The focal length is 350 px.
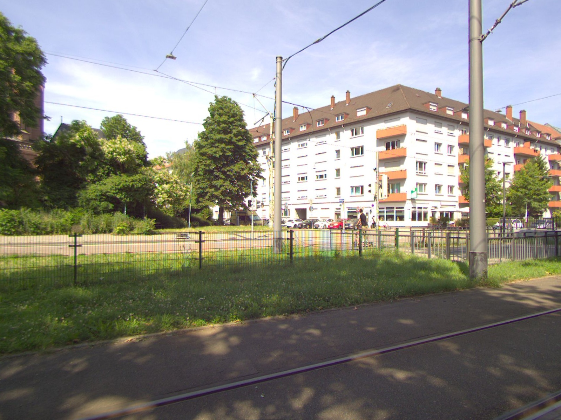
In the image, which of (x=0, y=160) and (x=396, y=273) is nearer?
(x=396, y=273)

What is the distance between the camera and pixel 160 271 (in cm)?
822

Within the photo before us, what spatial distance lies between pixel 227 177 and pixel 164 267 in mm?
34503

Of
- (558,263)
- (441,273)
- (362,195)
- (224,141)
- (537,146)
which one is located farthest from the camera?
(537,146)

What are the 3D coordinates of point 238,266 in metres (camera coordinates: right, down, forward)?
(-1.09, 1.41, 8.93)

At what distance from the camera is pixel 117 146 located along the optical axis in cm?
2914

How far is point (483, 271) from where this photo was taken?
27.1ft

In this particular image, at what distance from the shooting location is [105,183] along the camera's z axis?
102ft

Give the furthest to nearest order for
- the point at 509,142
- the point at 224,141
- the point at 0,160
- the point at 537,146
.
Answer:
the point at 537,146 → the point at 509,142 → the point at 224,141 → the point at 0,160

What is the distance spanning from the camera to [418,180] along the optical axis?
47.9m

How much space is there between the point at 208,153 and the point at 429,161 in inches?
1199

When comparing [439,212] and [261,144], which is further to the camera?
[261,144]

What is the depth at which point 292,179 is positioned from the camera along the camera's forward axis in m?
61.7

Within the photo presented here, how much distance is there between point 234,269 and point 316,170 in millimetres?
50186

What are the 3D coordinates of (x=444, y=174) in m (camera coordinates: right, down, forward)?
(23.76, -4.94, 50.69)

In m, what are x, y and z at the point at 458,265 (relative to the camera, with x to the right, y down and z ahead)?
(4.61, 1.38, 9.04)

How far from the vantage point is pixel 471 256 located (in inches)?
304

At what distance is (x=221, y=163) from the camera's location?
4221cm

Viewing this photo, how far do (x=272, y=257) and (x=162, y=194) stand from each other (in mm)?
23417

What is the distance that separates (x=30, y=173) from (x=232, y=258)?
2950 cm

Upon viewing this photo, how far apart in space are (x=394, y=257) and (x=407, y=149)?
130ft

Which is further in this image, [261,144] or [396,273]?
[261,144]

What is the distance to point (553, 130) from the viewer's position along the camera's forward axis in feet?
261
